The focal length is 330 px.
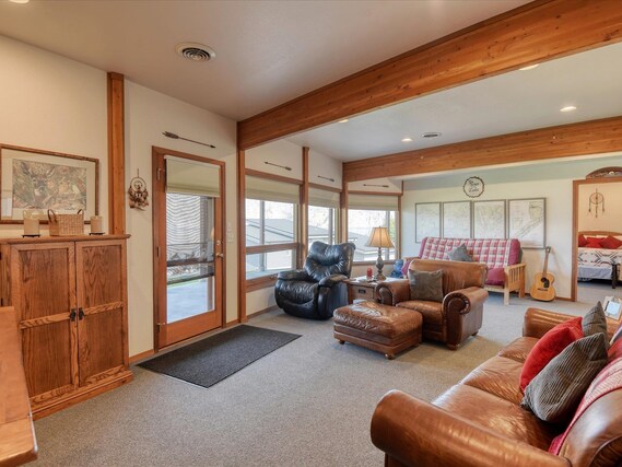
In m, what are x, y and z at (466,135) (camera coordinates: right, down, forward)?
(2.38, -1.51, 5.06)

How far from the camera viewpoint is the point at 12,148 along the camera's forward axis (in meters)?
2.44

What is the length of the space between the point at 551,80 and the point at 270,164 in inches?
139

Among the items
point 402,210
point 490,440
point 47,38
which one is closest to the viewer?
point 490,440

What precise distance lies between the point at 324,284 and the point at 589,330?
304 centimetres

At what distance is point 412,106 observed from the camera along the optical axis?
3840 mm

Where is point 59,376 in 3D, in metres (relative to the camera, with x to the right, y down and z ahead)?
(-1.80, 1.03, 2.39)

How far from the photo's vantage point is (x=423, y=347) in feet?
11.7

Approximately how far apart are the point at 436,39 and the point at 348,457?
9.33 ft

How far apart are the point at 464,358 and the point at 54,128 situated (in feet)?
13.7

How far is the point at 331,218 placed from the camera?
6875 mm

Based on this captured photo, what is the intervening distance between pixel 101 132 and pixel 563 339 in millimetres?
3676

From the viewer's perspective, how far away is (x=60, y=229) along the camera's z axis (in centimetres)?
249

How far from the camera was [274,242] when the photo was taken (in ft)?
18.0

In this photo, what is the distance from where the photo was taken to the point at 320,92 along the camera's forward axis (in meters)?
3.29

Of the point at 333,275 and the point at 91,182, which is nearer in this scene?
the point at 91,182

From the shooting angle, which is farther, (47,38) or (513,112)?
(513,112)

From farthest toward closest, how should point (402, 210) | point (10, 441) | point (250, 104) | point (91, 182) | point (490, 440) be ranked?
1. point (402, 210)
2. point (250, 104)
3. point (91, 182)
4. point (490, 440)
5. point (10, 441)

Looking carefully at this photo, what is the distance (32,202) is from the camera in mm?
2546

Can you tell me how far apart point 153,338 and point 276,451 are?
2.05 metres

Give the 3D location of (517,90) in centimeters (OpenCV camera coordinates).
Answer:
(212, -147, 339)

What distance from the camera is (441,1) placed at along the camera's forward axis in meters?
2.00

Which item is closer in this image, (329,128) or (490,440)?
(490,440)
